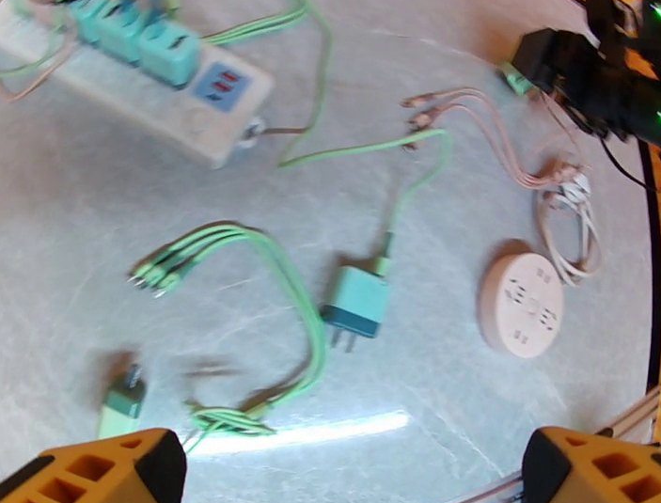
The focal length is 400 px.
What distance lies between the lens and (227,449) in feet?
0.886

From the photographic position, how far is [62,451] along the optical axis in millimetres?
66

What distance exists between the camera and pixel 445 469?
0.331m

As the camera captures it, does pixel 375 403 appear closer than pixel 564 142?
Yes

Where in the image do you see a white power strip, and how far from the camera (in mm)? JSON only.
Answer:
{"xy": [129, 94], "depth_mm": 236}

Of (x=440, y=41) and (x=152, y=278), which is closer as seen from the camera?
(x=152, y=278)

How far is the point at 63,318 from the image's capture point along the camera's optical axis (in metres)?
0.238

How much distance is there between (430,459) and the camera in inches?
12.84

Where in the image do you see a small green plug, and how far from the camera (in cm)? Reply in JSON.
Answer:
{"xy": [119, 409], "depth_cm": 21.1}

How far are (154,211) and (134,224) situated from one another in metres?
0.018

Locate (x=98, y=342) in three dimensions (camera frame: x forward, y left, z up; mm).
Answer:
(246, 171, -66)

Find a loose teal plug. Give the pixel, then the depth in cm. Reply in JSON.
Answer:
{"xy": [354, 302], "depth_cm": 28.4}

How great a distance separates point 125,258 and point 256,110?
14.2 cm

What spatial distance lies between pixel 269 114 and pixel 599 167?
446 mm

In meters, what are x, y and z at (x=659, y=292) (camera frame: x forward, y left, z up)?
(0.509, -0.584, -0.073)

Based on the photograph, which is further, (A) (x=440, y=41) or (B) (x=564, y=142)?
(B) (x=564, y=142)

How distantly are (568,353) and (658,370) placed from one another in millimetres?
353

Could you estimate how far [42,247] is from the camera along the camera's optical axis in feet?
0.772

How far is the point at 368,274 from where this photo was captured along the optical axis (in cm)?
29.2

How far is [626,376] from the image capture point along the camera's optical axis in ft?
1.474
